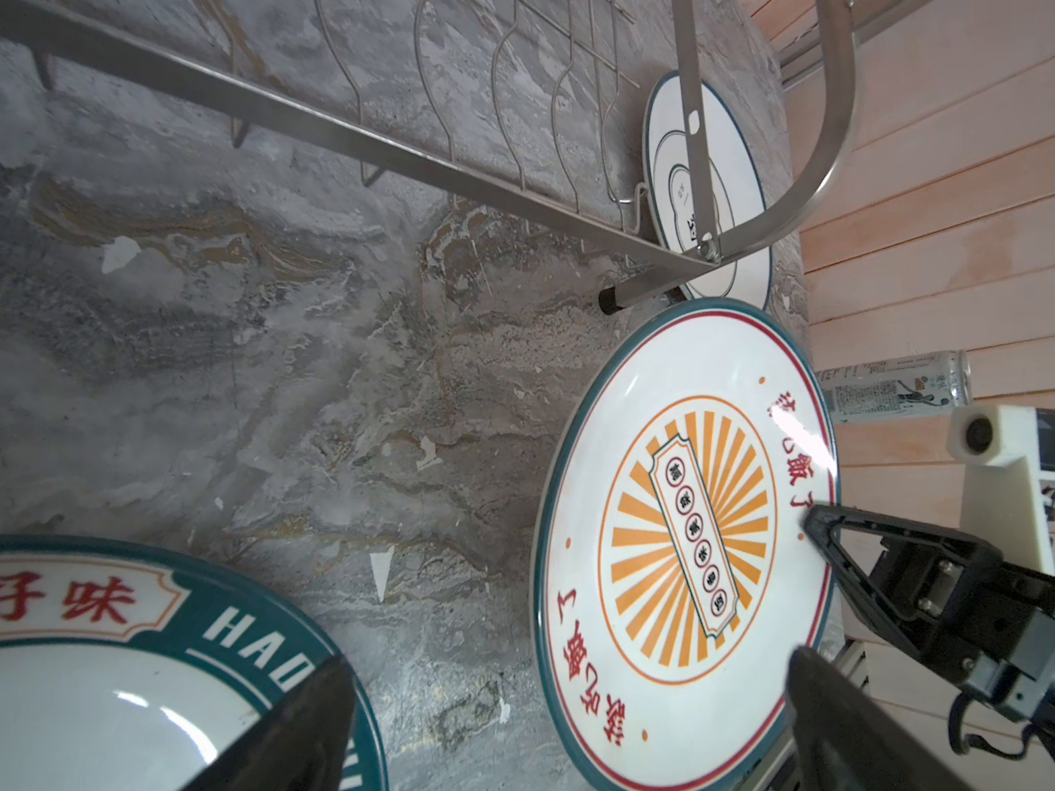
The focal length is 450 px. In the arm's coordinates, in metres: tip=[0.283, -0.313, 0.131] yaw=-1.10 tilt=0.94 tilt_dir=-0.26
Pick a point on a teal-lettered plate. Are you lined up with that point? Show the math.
Teal-lettered plate: at (116, 655)
Spot straight below the gripper: (358, 598)
Gap right in the picture: about -0.068 m
Gap up in the picture: about -0.005 m
Picture right, in the arm's axes = (cos(yaw), sin(yaw)) = (cos(-1.10), sin(-1.10)) = (0.454, -0.891)
Picture up, in the arm's axes = (-sin(yaw), cos(yaw)) = (0.891, 0.454)
Move = gap right * picture right + gap up * picture up = -0.068 * (0.454, -0.891) + (-0.005) * (0.891, 0.454) = (-0.035, 0.058) m
New position = tip + move = (0.283, -0.313) + (-0.035, 0.058) = (0.248, -0.255) m
Distance to move = sqrt((-0.035)^2 + 0.058^2) = 0.068 m
Lined up (within 0.02 m)? 0.068 >= 0.02, so no
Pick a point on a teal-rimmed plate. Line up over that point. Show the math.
Teal-rimmed plate: at (678, 568)
Spot straight below the gripper: (358, 598)
Gap right in the picture: about 0.115 m
Gap up in the picture: about 0.007 m
Picture right, in the arm's axes = (cos(yaw), sin(yaw)) = (cos(-1.10), sin(-1.10)) = (0.454, -0.891)
Picture up, in the arm's axes = (-sin(yaw), cos(yaw)) = (0.891, 0.454)
Move = gap right * picture right + gap up * picture up = 0.115 * (0.454, -0.891) + 0.007 * (0.891, 0.454) = (0.058, -0.099) m
New position = tip + move = (0.283, -0.313) + (0.058, -0.099) = (0.341, -0.412) m
Distance to move = sqrt(0.058^2 + (-0.099)^2) = 0.115 m
Lined up before moving (within 0.02 m)? 0.115 >= 0.02, so no
